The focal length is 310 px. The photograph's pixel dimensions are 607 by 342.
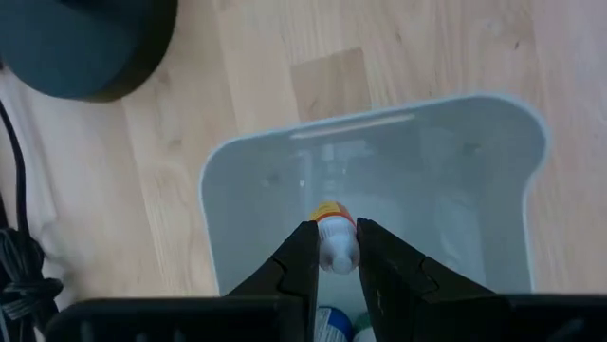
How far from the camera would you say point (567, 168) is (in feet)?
0.544

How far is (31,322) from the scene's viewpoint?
244mm

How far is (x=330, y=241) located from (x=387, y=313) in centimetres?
2.8

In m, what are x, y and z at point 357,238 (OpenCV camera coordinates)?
(0.016, 0.021, 0.098)

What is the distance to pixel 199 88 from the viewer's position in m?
0.220

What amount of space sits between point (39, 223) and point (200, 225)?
169 mm

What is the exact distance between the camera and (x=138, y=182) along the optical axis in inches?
9.56

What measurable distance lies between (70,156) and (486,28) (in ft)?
1.051

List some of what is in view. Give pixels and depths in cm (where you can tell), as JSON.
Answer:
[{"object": "orange bottle", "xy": [334, 234], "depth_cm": 9.7}, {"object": "tray", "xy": [238, 191]}]

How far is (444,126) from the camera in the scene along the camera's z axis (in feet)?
0.574

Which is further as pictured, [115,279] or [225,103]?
[115,279]

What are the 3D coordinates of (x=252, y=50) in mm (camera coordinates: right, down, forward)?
(-36, -83, 206)

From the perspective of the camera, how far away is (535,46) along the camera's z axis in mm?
164

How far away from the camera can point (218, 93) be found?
0.216 meters

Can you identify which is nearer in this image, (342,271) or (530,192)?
(342,271)

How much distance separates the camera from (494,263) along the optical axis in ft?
0.580

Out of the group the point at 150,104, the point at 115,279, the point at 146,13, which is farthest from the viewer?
the point at 115,279

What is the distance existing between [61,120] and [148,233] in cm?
12.4
